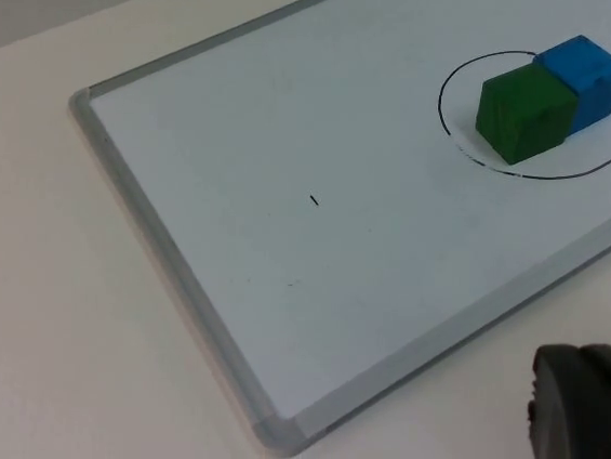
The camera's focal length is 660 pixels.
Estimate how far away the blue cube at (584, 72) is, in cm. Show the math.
Actual size ≈ 6.6 cm
Opposite edges: (569, 40), (605, 116)
Apparent size = √((605 − 569)² + (116 − 40)²) = 84 px
Depth = focal length × actual size ÷ apparent size = 660 × 6.6 ÷ 84 = 51.9 cm
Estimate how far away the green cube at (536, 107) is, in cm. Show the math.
Actual size ≈ 7.7 cm
Opposite edges: (478, 131), (574, 92)
Apparent size = √((574 − 478)² + (131 − 92)²) = 104 px
Depth = focal length × actual size ÷ apparent size = 660 × 7.7 ÷ 104 = 48.9 cm
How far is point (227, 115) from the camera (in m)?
0.578
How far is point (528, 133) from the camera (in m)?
0.494
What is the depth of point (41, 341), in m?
0.446
